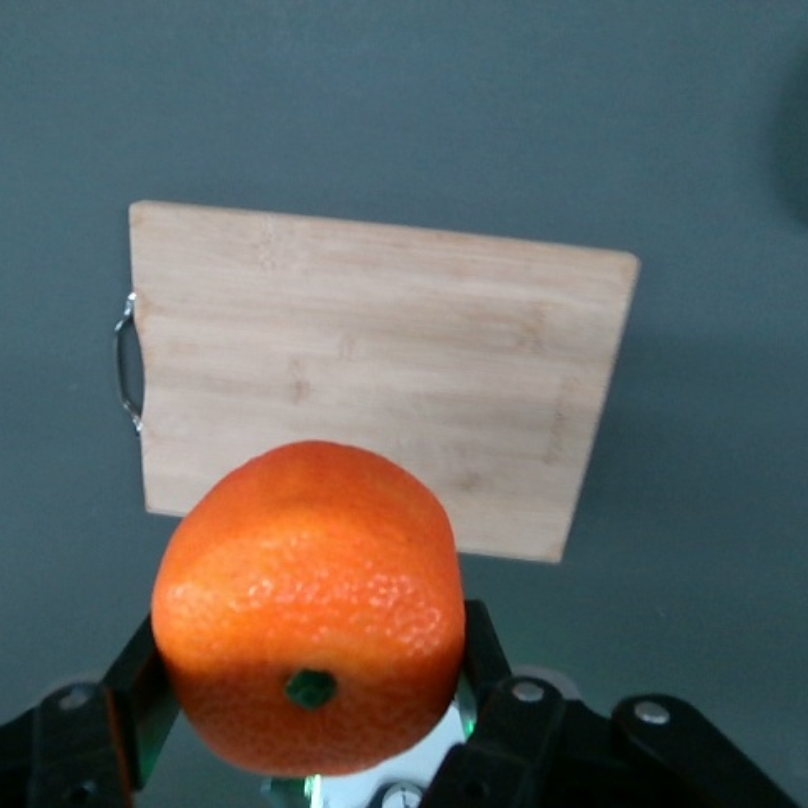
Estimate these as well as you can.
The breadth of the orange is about 6.2 cm.
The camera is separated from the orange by 11.7 cm.
